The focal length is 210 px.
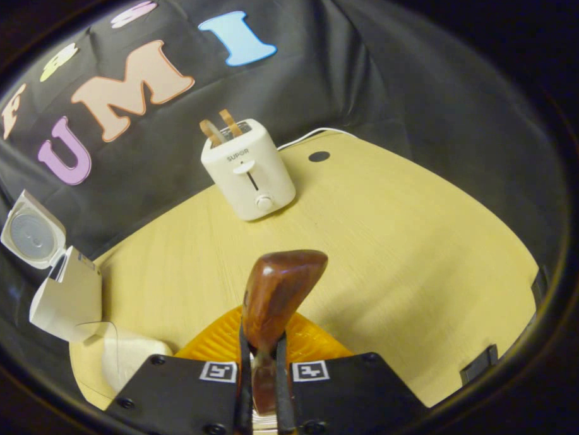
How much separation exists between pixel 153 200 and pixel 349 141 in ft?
2.432

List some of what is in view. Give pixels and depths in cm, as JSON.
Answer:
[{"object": "toaster", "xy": [249, 169], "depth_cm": 31.9}]

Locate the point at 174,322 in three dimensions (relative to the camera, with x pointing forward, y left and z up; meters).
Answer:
(0.264, 0.192, -0.205)

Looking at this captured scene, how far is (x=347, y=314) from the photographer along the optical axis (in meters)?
0.213

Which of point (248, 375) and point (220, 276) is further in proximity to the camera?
point (220, 276)

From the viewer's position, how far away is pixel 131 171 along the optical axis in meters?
0.557

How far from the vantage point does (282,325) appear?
0.087 meters

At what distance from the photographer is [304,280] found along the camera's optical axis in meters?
0.079

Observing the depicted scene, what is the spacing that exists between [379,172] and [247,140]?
0.277m

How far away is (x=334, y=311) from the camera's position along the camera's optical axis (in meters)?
0.221

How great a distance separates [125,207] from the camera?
0.628 meters

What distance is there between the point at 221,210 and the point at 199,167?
297 mm

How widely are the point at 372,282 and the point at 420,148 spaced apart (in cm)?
72.9

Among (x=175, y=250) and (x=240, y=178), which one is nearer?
(x=240, y=178)

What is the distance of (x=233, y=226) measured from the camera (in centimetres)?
41.4

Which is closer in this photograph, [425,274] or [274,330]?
[274,330]

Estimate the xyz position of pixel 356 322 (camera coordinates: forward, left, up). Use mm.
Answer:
(201, -83, -137)

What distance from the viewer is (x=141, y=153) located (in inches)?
21.10
